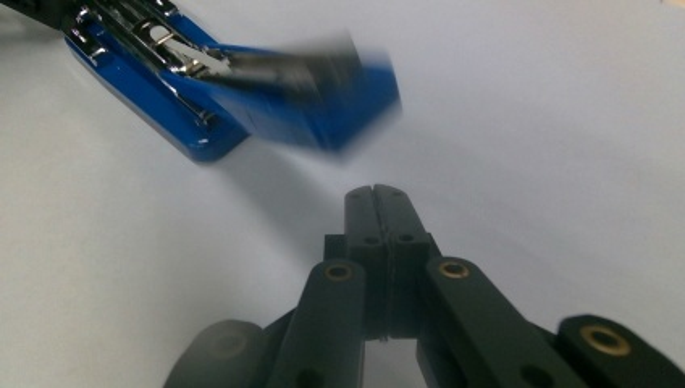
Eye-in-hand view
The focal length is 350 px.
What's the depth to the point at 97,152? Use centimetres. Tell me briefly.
Looking through the camera, the point at 97,152 is about 16.3 centimetres away.
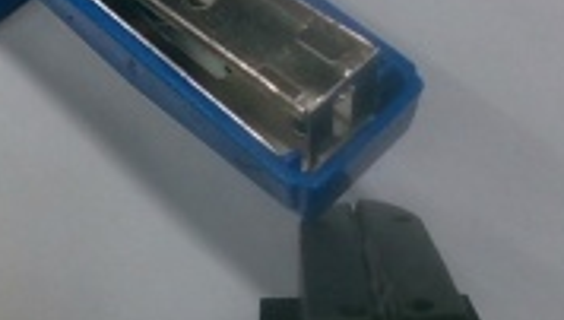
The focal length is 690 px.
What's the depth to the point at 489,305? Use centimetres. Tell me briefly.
Looking through the camera, the point at 489,305 is about 11.3 centimetres away.
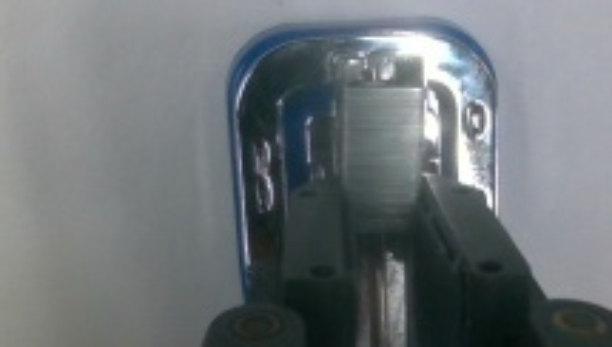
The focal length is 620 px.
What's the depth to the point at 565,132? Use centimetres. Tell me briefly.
Looking through the camera, the point at 565,132 is about 13.9 centimetres away.
